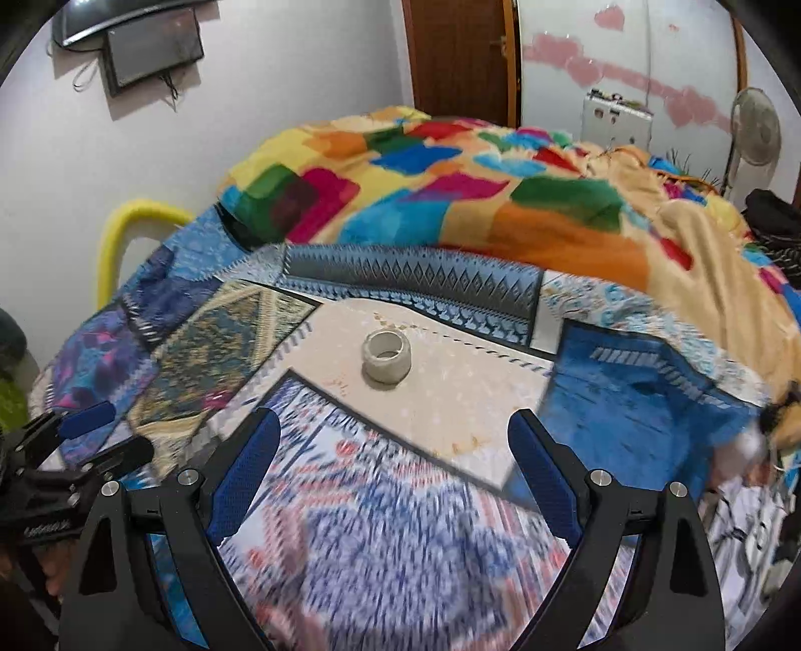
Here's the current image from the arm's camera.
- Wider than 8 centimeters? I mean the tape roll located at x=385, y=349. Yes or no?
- no
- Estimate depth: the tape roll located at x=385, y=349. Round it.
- 24 centimeters
